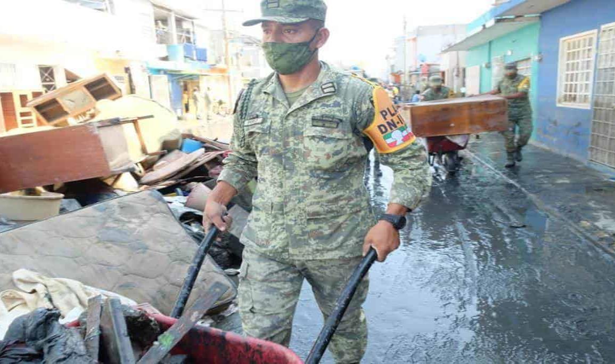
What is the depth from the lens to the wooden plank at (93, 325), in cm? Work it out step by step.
Opposite edges: (100, 295), (94, 363)
Actual size across the line of sight ~ 23.1 cm
Size in pixels = sqrt((100 - 94)**2 + (363 - 295)**2) = 68 px
Focal length ~ 500 px
Depth = focal length * actual size / size in pixels = 500 * 23.1 / 68 = 169.9 cm
